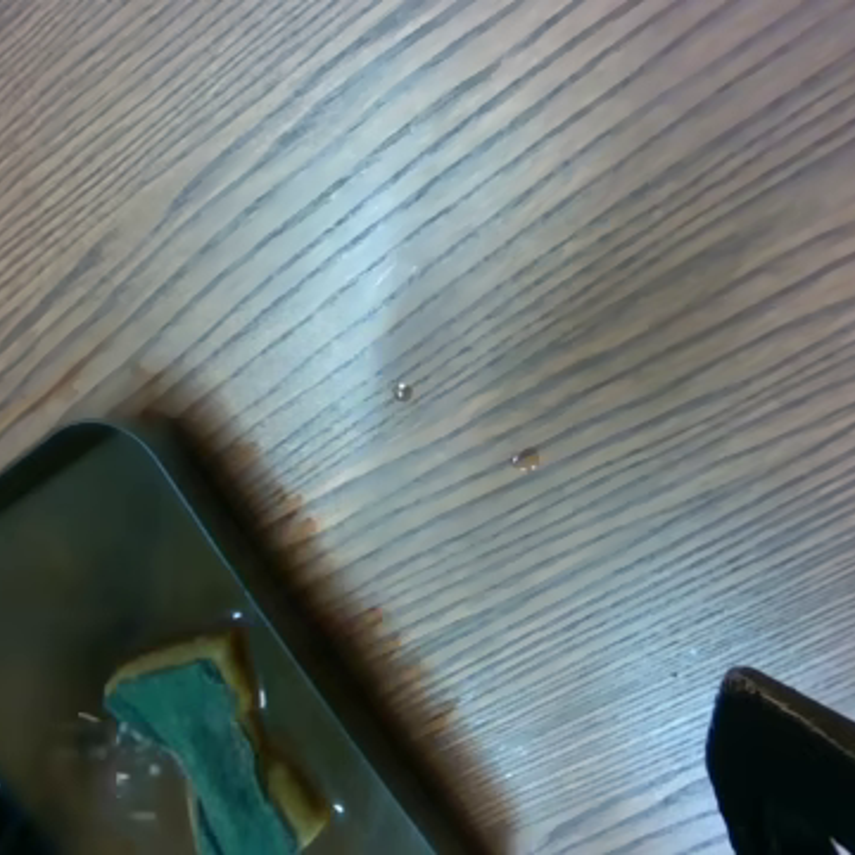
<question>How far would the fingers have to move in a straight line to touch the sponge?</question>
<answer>20.4 centimetres.</answer>
